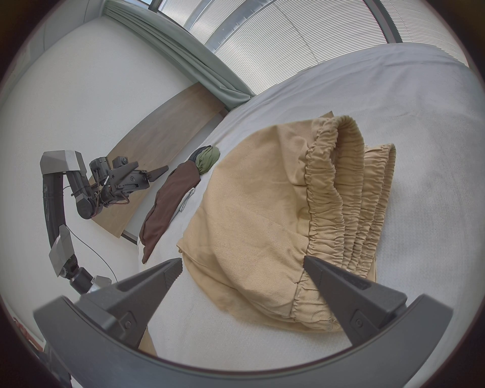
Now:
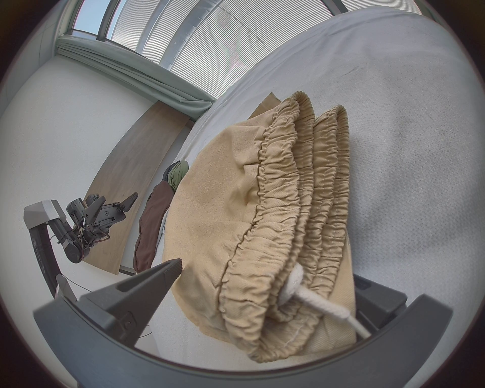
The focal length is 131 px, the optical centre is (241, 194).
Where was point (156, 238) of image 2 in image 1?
[172, 214]
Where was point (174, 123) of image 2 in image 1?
[209, 108]
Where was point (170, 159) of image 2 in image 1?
[198, 141]
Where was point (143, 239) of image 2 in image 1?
[157, 211]
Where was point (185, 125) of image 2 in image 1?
[219, 112]
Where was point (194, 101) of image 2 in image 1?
[233, 91]
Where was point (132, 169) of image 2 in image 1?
[158, 142]
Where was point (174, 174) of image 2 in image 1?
[204, 157]
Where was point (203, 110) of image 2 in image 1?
[240, 101]
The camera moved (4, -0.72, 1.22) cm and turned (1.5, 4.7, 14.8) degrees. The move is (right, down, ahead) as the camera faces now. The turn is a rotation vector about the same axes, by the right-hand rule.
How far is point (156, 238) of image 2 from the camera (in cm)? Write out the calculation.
Match in image 1: (172, 214)
Lens distortion: too large to triangulate
Depth by eye ≈ 36.0 cm
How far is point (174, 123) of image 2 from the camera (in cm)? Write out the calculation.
Match in image 1: (209, 108)
Lens distortion: too large to triangulate
Depth by eye ≈ 108.3 cm
